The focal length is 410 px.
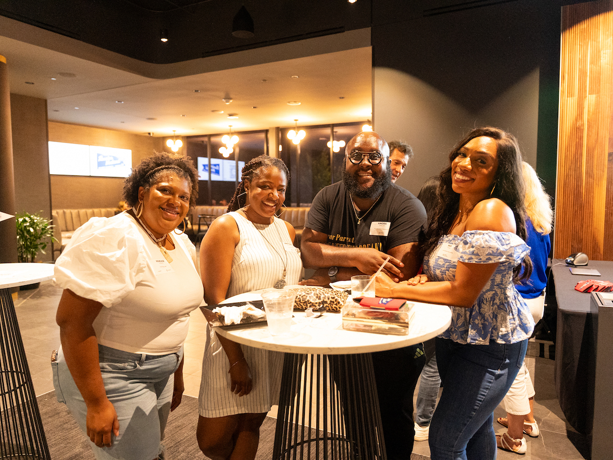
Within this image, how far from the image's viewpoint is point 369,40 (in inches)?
208

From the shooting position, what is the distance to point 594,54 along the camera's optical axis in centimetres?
382

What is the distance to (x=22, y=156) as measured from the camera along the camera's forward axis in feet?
26.8

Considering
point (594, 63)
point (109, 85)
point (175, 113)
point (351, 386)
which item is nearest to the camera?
point (351, 386)

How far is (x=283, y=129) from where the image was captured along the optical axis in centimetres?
1238

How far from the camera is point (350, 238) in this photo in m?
2.01

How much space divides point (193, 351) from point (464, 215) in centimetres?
325

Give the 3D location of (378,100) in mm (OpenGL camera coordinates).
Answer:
(849, 1525, -4805)

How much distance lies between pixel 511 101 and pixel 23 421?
500 cm

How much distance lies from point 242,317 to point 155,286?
36cm

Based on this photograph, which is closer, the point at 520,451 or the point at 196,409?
the point at 520,451

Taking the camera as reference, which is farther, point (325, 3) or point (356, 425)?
point (325, 3)

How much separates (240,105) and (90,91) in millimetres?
3030

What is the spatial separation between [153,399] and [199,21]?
6.37 meters

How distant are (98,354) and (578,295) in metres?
2.91

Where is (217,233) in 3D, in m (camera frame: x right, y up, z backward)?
(-0.37, -0.01, -1.69)

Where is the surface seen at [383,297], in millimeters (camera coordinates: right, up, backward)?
(295, -257, -1552)

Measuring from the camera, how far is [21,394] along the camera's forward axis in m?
2.16

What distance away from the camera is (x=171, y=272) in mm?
1487

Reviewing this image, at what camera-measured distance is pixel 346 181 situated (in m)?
2.04

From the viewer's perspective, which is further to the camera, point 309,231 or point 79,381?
point 309,231

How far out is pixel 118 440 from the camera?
4.38ft

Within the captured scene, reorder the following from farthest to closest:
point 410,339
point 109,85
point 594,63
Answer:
point 109,85
point 594,63
point 410,339
